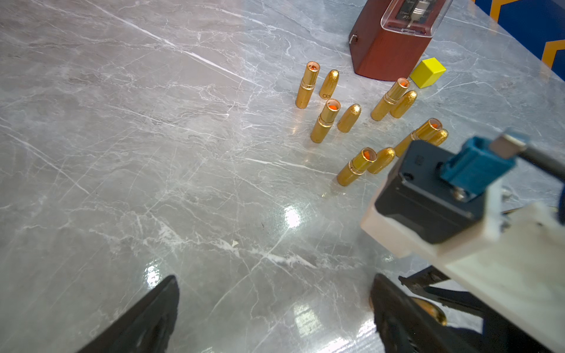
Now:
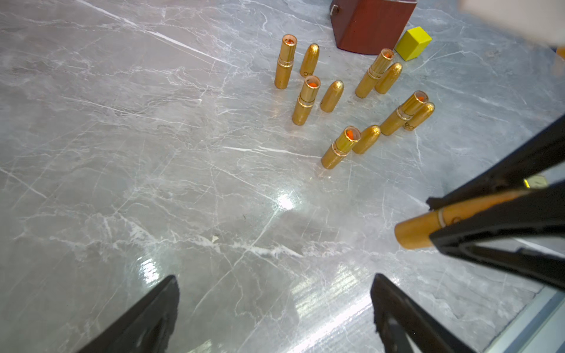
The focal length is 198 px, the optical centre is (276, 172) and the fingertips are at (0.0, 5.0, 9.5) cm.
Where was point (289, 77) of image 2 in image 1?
[309, 98]
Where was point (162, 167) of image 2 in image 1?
[191, 173]
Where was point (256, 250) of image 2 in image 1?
[273, 257]
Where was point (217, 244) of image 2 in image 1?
[236, 249]
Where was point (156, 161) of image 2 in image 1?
[186, 167]
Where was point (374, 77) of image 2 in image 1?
[390, 102]
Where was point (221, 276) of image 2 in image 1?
[239, 279]
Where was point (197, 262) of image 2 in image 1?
[218, 264]
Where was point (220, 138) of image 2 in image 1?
[243, 150]
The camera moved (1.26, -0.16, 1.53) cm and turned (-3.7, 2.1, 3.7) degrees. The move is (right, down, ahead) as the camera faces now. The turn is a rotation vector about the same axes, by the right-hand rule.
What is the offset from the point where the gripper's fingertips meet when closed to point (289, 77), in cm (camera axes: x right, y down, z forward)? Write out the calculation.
In image 1: (309, 98)
Lens distortion: small
Without the rotation = (309, 98) rotated by (3.7, -2.1, -3.7) degrees = (297, 82)
Parallax in x = 297 - 289 = 8 px, too small to triangulate
Depth by eye ~ 25.1 cm
Right of the camera ~ 1.6 cm
Down from the camera ~ -11.4 cm
From the fingertips = (right, down, depth) - fingertips = (1.6, -11.4, 25.1) - (0.0, 5.0, 9.5) = (1.6, -16.4, 15.6) cm
Between the fingers? no
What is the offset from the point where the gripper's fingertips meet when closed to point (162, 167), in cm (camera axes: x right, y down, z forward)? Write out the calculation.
In image 1: (191, 173)
Lens distortion: small
Without the rotation = (191, 173) rotated by (3.7, -2.1, -3.7) degrees = (182, 166)
Parallax in x = 182 - 162 = 20 px
Pixels from centre = 182 - 276 = -94 px
Depth = (focal length * move right - pixels from centre * move ahead) / parallax = (198 * 1.26 - (-94) * 1.53) / 20 = (249.48 - (-143.82)) / 20 = 393.3 / 20 = 19.7 cm
Right of the camera = (x - centre x) * depth / focal length = (162 - 276) * 19.7 / 198 = -11.3 cm
Down from the camera = (y - centre y) * depth / focal length = (167 - 172) * 19.7 / 198 = -0.5 cm
From the fingertips = (right, down, depth) - fingertips = (-11.3, -0.5, 19.7) - (0.0, 5.0, 9.5) = (-11.3, -5.5, 10.2) cm
Between the fingers? no
